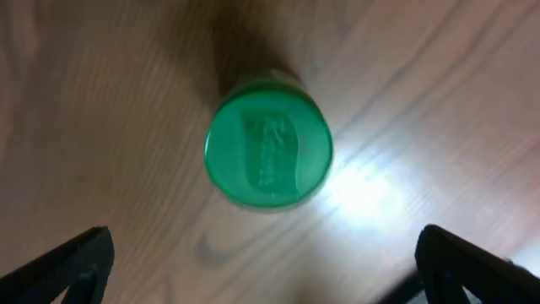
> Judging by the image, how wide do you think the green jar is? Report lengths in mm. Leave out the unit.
65
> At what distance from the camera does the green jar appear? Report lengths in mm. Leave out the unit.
135
